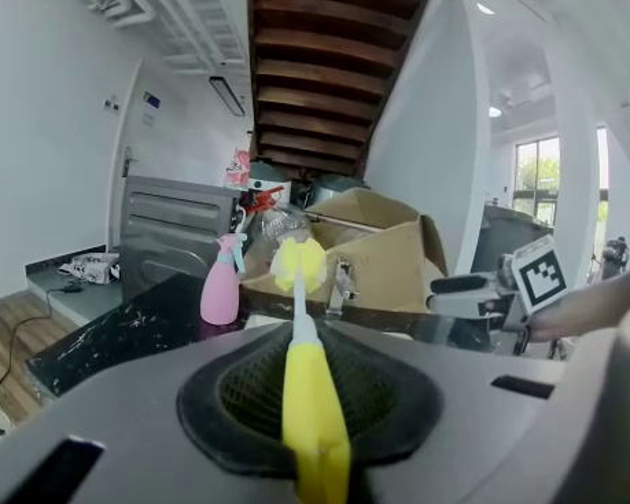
Depth reading at point (386, 147)? Tell me briefly.
Answer:
I'd say 1.87 m.
Depth reading at point (161, 142)? Tell me briefly.
Answer:
I'd say 1.98 m.
Depth reading at point (150, 162)? Tell me briefly.
Answer:
I'd say 1.91 m.
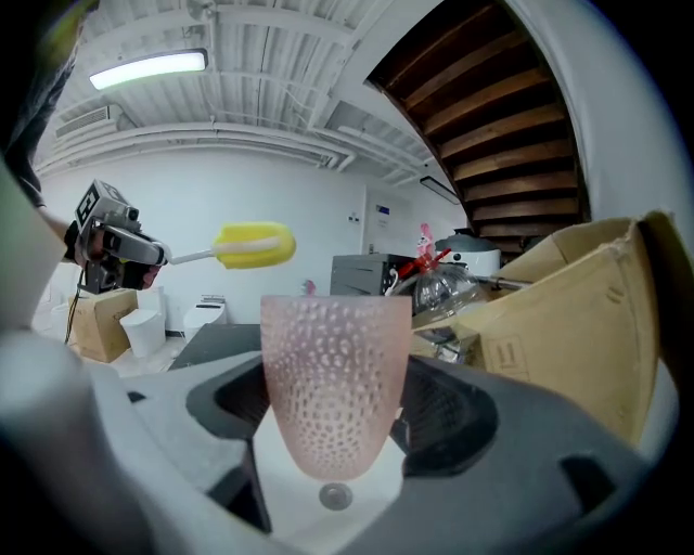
Depth reading at point (222, 214)? Tell me briefly.
Answer:
I'd say 1.70 m.
Depth reading at point (321, 278)? Tell me briefly.
Answer:
I'd say 2.28 m.
Depth reading at point (296, 345)? Tell me briefly.
Answer:
I'd say 0.07 m.
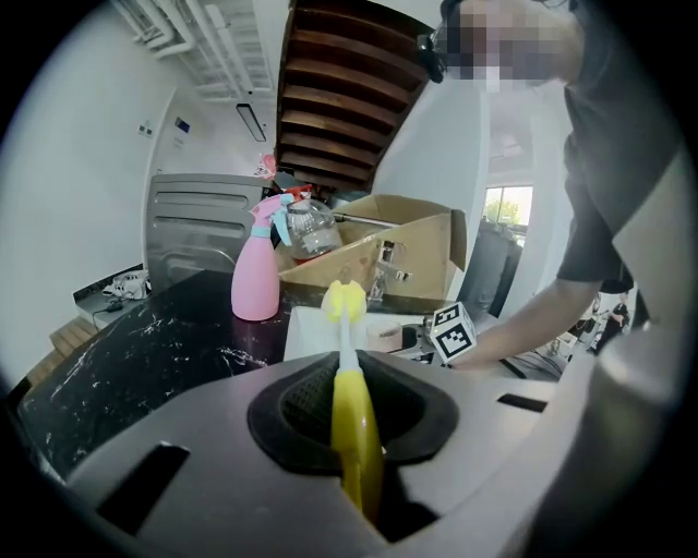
Depth reading at point (399, 135)? Tell me briefly.
Answer:
I'd say 1.60 m.
Depth reading at point (443, 222)? Tell me briefly.
Answer:
I'd say 0.44 m.
Depth reading at point (213, 177)? Tell me briefly.
Answer:
I'd say 0.41 m.
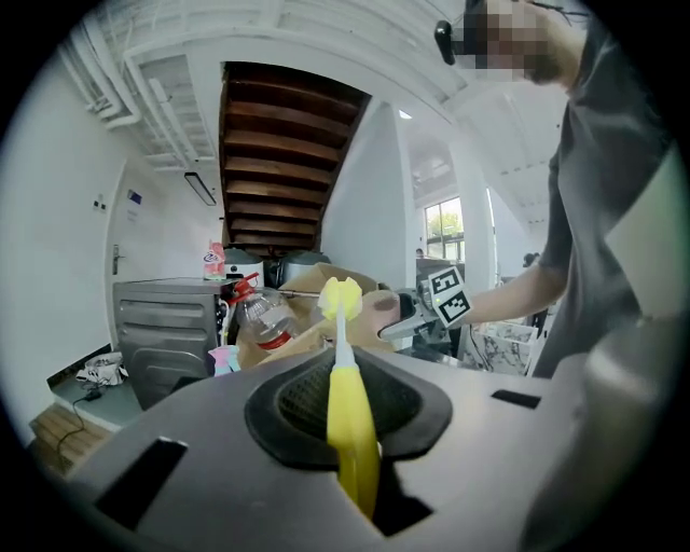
Depth reading at point (286, 216)? Tell me briefly.
Answer:
I'd say 1.95 m.
Depth reading at point (387, 215)? Tell me briefly.
Answer:
I'd say 1.14 m.
Depth reading at point (401, 124)? Tell me briefly.
Answer:
I'd say 1.02 m.
